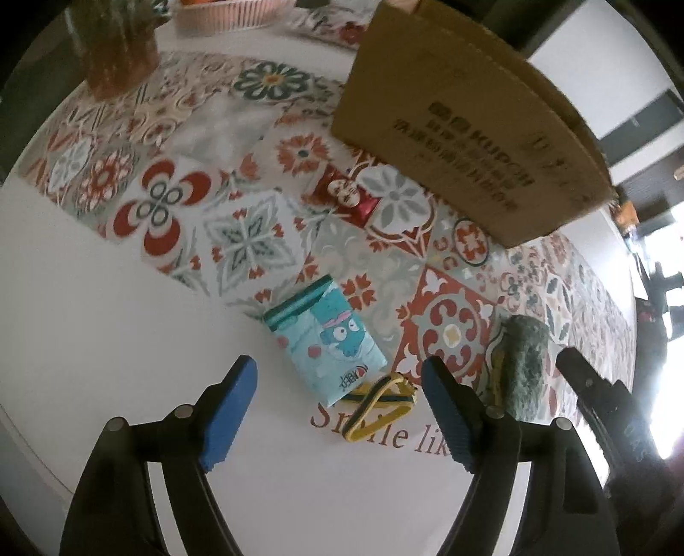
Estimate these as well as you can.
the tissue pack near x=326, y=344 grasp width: 50 mm
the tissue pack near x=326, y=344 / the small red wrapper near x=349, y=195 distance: 115 mm
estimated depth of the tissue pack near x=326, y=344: 159 mm
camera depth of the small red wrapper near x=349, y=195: 196 mm
